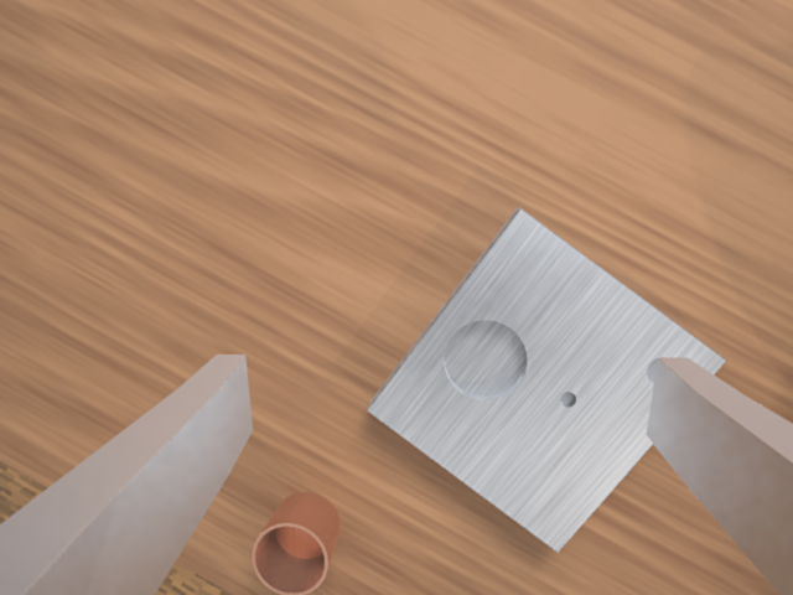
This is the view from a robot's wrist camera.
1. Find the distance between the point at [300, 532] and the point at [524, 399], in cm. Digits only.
12
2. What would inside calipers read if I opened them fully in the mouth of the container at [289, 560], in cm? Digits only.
3
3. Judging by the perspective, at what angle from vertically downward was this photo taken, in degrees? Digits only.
9
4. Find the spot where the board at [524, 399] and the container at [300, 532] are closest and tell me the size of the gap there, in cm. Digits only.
5
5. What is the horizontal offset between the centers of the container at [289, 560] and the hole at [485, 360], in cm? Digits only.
11
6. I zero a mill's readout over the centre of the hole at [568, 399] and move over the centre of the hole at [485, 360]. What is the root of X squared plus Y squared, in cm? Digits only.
4
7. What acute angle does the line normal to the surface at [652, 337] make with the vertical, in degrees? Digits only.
0
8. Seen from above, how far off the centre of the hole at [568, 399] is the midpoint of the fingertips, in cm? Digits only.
5
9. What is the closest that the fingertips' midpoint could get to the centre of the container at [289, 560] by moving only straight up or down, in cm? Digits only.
11
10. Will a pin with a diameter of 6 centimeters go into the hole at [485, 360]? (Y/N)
N
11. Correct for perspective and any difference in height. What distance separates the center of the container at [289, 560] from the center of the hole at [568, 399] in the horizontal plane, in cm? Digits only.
13
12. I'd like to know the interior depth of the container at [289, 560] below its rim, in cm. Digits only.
2
